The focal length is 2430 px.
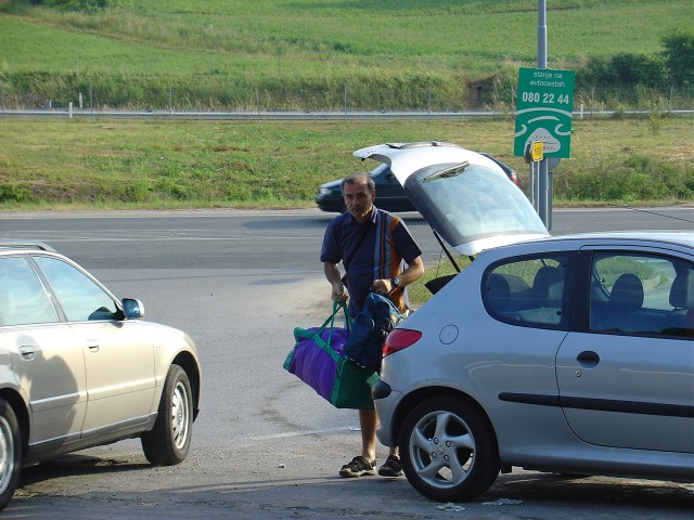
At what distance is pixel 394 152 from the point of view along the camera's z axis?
15.3 metres

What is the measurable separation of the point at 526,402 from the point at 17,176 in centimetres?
6262

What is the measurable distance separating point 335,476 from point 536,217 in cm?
237

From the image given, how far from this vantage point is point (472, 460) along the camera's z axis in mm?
13211

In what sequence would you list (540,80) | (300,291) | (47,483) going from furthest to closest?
1. (300,291)
2. (540,80)
3. (47,483)

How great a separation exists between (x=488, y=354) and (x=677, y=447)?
1.46 metres

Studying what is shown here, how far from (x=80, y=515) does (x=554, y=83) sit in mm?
17083

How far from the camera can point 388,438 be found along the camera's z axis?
14.1 meters

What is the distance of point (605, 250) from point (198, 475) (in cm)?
358

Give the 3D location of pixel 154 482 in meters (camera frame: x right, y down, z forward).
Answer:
(-1.18, 1.36, 14.87)

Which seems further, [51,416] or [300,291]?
[300,291]

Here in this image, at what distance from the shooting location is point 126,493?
14141 mm

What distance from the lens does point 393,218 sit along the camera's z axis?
15.4 meters

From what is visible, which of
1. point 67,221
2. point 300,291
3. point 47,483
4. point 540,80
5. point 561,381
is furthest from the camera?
point 67,221

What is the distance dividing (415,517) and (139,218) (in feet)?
160

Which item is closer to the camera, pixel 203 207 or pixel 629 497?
pixel 629 497

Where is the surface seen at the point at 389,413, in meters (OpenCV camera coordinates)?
(0.24, 0.88, 13.90)

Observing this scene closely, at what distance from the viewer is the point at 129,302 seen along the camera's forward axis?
15.4 meters

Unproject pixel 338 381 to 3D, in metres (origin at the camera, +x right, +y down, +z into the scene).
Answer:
(-0.05, 0.74, 14.77)

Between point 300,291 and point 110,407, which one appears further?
point 300,291

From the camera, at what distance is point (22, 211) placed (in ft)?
214

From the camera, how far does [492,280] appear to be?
13641 millimetres

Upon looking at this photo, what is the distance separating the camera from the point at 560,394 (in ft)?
41.6
